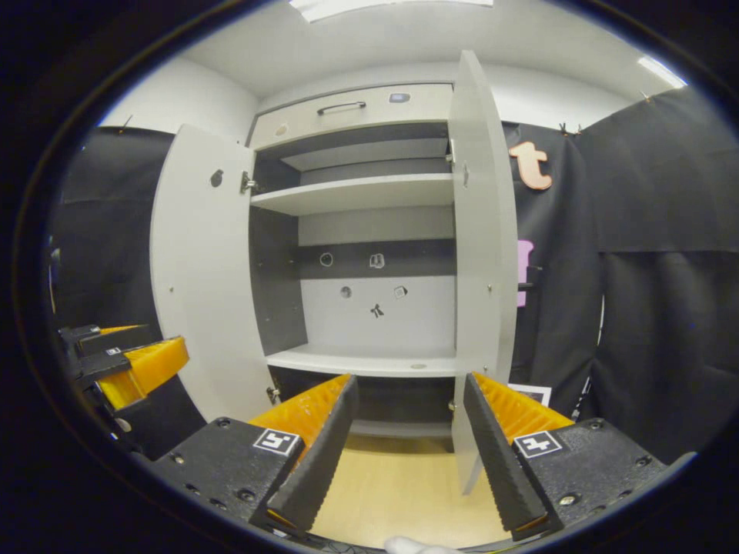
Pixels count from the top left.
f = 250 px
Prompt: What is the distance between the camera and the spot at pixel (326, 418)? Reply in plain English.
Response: The estimated depth of the spot at pixel (326, 418) from the camera is 0.10m.

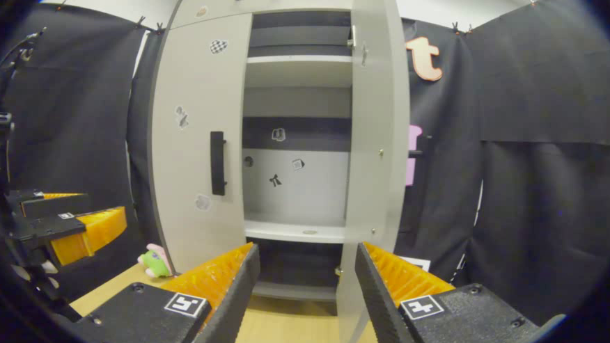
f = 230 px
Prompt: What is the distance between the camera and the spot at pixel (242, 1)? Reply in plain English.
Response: The estimated depth of the spot at pixel (242, 1) from the camera is 0.39m.

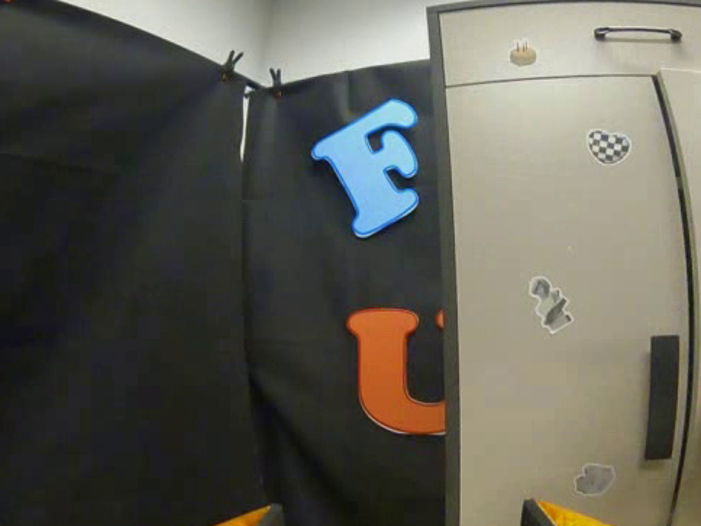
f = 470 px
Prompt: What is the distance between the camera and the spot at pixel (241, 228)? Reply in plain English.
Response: The estimated depth of the spot at pixel (241, 228) from the camera is 1.11m.

